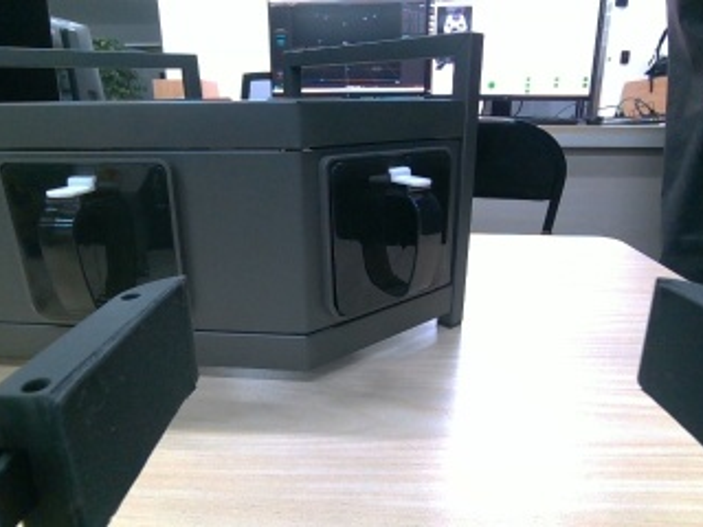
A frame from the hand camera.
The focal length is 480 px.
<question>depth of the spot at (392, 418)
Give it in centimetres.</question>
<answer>approx. 17.9 centimetres</answer>
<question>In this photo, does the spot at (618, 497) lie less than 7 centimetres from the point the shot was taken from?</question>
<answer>no</answer>
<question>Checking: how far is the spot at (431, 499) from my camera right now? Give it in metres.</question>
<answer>approx. 0.140 metres</answer>
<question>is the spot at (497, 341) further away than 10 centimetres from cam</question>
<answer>yes</answer>
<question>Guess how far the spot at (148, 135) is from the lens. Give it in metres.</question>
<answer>approx. 0.179 metres</answer>
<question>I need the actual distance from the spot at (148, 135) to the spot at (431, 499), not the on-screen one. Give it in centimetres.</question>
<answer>approx. 15.8 centimetres</answer>
